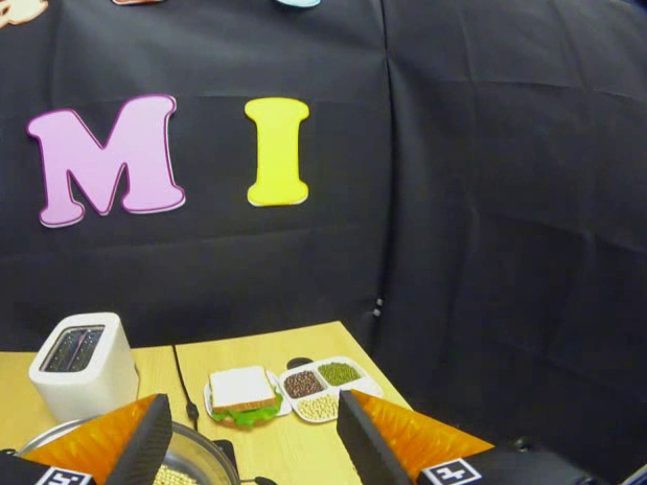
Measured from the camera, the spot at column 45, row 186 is 603 millimetres away.
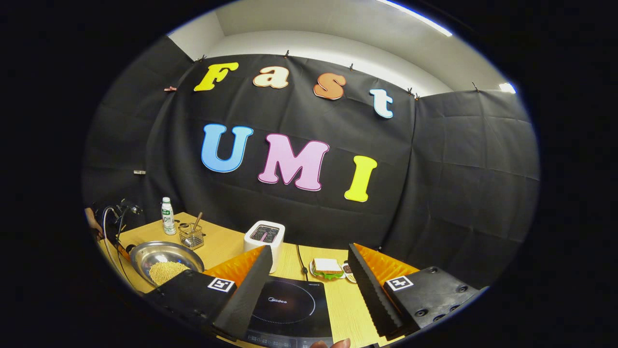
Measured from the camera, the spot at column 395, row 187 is 986 millimetres away.
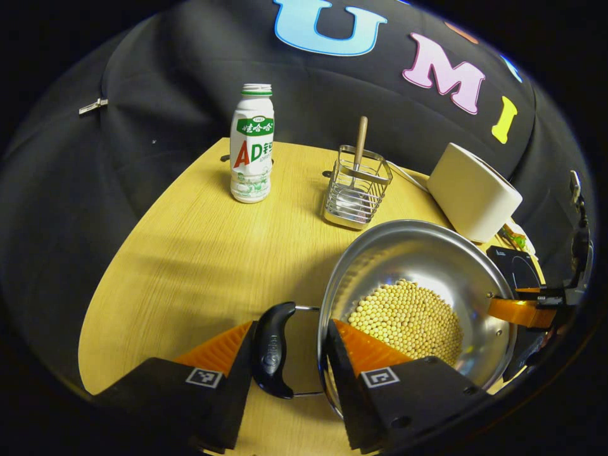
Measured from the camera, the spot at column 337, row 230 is 287 millimetres away.
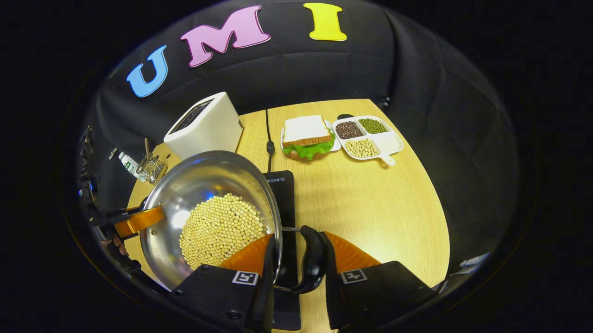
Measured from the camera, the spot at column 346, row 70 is 501 millimetres away.
